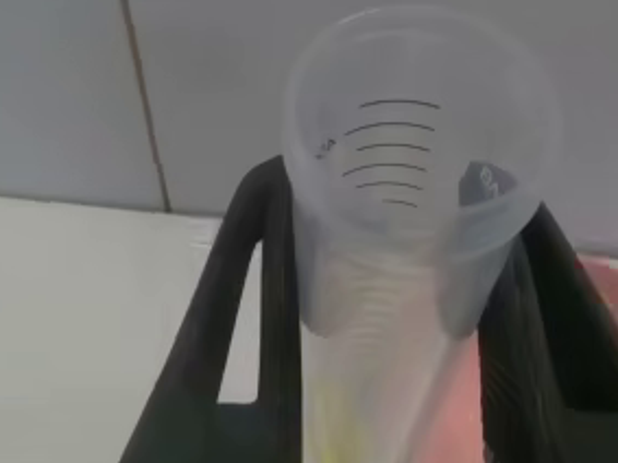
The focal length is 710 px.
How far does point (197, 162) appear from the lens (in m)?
0.405

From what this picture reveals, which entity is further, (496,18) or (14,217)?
(14,217)

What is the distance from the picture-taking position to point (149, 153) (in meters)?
0.404

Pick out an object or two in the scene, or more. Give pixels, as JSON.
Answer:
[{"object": "emptied tube", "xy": [409, 230]}]

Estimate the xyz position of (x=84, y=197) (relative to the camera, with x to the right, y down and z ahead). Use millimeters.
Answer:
(-139, -21, 443)

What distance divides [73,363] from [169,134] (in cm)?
13.3

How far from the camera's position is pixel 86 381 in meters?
0.373

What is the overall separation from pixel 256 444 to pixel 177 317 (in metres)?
0.331

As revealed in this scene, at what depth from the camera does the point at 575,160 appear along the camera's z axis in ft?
1.219

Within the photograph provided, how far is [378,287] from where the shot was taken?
10.2 centimetres

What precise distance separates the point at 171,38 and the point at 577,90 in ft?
0.647

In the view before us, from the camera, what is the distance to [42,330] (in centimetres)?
39.3

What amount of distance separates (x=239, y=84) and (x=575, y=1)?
16.3 cm

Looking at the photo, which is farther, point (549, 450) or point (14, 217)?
point (14, 217)

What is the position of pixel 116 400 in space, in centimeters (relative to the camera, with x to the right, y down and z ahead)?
(-9.8, 8.6, 36.6)

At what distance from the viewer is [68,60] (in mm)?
359

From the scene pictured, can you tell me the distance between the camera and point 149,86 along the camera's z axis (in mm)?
366

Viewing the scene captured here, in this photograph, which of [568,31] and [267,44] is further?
[267,44]
